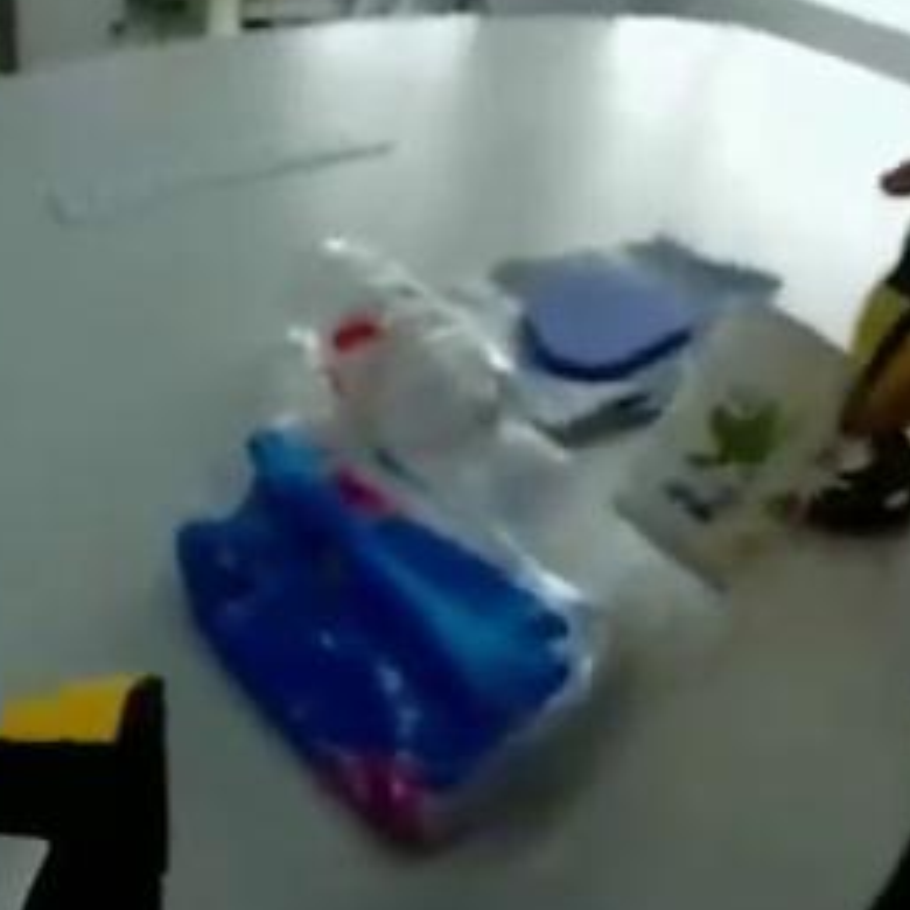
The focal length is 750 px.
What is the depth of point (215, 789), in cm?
17.5
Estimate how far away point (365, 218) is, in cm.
49.5
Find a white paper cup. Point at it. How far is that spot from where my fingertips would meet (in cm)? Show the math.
Where the fingertips would meet: pixel (524, 659), depth: about 12.4 cm
White paper cup: pixel (722, 470), depth: about 21.6 cm
Forward = object depth - fingertip depth = 21.6 - 12.4 = 9.2 cm
Right of the fingertips: about 5.7 cm
Down from the fingertips: about -2.1 cm
Total distance = sqrt(forward^2 + right^2 + down^2) = sqrt(9.2^2 + 5.7^2 + (-2.1)^2) = 11.0 cm
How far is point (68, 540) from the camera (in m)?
0.235
